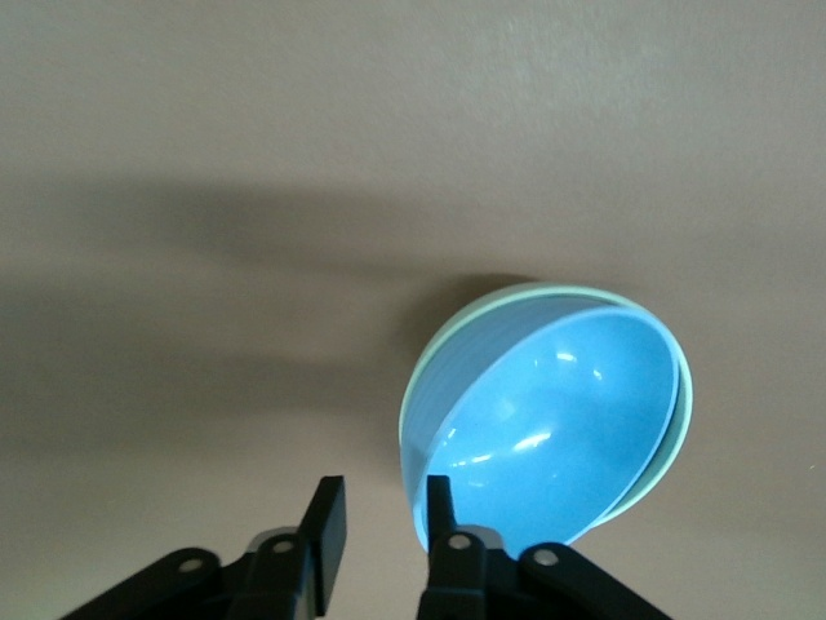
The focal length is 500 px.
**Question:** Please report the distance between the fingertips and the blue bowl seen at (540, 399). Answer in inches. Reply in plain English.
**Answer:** From the end effector fingertips to the blue bowl seen at (540, 399) it is 4.7 inches.

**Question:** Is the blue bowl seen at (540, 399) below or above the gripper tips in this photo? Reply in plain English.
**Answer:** The blue bowl seen at (540, 399) appears above the gripper tips in the photo.

